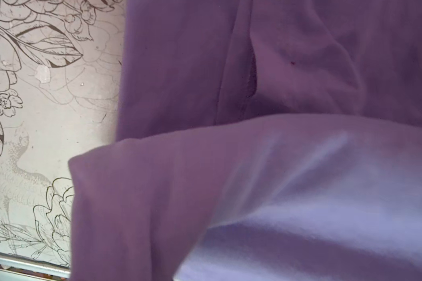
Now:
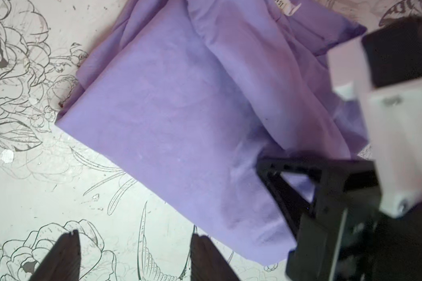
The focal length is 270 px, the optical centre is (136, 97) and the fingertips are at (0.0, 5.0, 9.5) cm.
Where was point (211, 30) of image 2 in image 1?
out of view
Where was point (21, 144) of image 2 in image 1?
[56, 57]
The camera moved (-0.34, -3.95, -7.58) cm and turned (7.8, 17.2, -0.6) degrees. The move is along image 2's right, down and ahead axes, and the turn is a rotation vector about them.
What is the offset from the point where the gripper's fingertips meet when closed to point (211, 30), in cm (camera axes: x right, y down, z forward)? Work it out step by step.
Same point in image 1: out of view, so can't triangulate
Depth ≈ 18.1 cm
Right of the camera ≈ 5.0 cm
Down from the camera ≈ -4.2 cm
From the fingertips = (right, down, depth) - fingertips = (5.0, -4.2, 18.1) - (0.0, 5.0, 9.5) = (5.0, -9.2, 8.6) cm
Between the fingers? no
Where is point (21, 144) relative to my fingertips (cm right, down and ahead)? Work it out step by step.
Same point in image 1: (56, 57)
Lens distortion: small
Corrected for the turn = (56, 57) rotated by (-7.8, -17.2, 0.6) degrees = (-42, 90)
Shift in x = -42 - 21 = -63 px
Pixels from centre = -42 - 136 = -178 px
Depth = (focal length · move right - pixels from centre · move ahead) / shift = (270 · (-0.34) - (-178) · (-7.58)) / (-63) = (-91.8 - 1349.24) / (-63) = -1441.04 / (-63) = 22.9 cm
Right of the camera ≈ -9.8 cm
Down from the camera ≈ 3.7 cm
From the fingertips = (right, down, depth) - fingertips = (-9.8, 3.7, 22.9) - (0.0, 5.0, 9.5) = (-9.8, -1.3, 13.4) cm
Between the fingers? no
